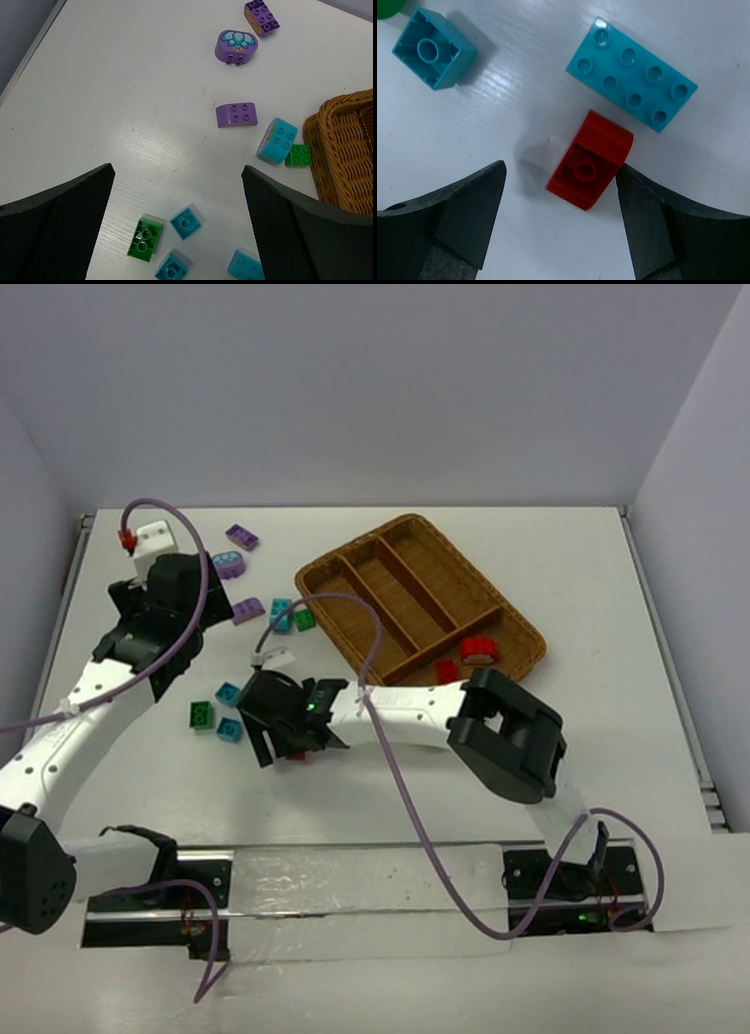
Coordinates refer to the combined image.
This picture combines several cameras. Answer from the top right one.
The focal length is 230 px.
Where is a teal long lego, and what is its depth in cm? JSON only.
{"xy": [632, 73], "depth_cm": 11.7}
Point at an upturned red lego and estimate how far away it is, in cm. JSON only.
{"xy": [591, 161], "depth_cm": 13.7}
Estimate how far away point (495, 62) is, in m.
0.14
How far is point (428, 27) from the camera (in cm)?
12.9
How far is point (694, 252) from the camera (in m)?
0.06
